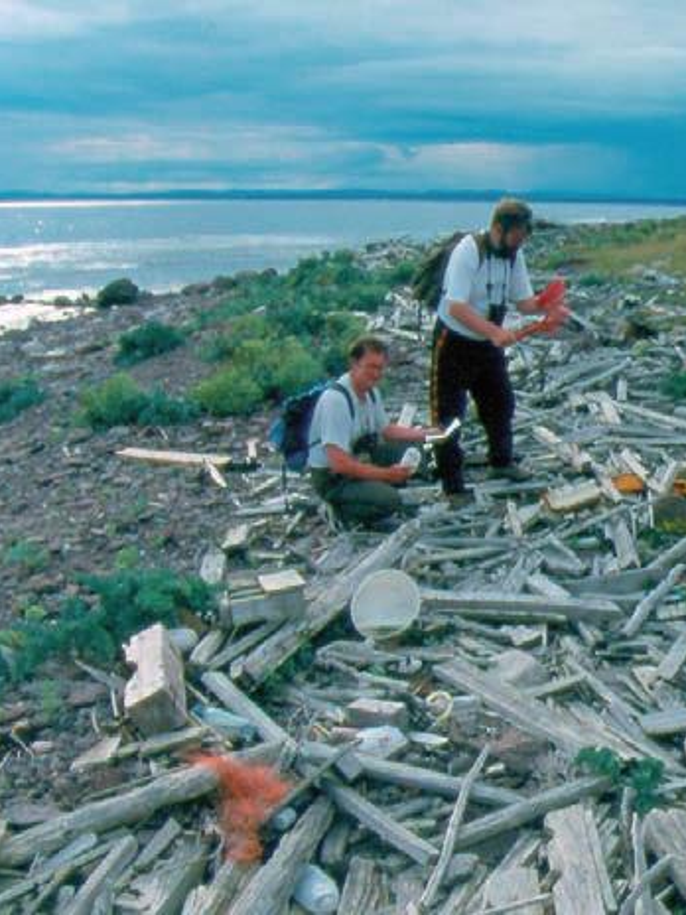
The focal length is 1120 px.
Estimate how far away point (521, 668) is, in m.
7.25
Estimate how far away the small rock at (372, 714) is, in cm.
675.4
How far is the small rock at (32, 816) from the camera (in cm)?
618.6
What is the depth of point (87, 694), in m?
7.38
